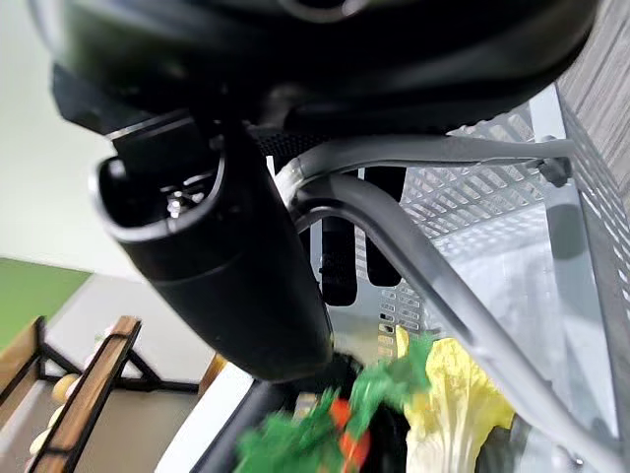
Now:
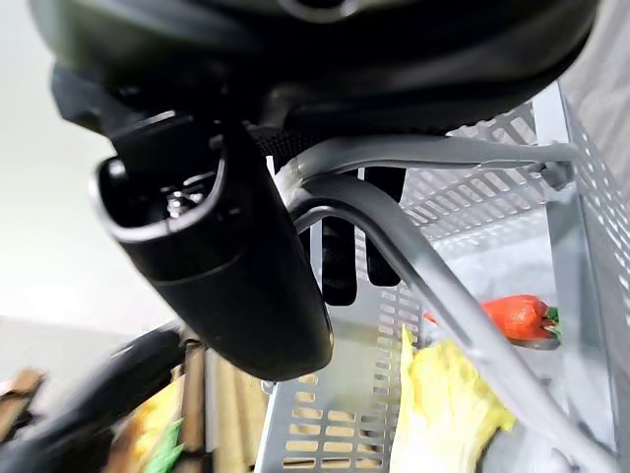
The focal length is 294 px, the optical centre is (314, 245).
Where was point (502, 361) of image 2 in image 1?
moved
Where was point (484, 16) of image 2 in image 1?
on the gripper
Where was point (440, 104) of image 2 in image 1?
on the gripper
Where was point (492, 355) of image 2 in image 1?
moved
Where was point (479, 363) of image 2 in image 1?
moved
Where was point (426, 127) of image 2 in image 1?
on the gripper
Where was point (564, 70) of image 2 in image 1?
on the gripper
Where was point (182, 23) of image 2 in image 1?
on the gripper
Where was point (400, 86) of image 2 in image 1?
on the gripper
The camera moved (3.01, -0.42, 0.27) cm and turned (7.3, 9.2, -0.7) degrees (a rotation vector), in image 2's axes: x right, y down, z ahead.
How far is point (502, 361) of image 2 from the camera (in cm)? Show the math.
In image 1: it moved, so can't triangulate
Depth ≈ 9.3 cm
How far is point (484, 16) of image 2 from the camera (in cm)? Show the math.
In image 1: it moves with the camera, so can't triangulate
Depth ≈ 4.3 cm
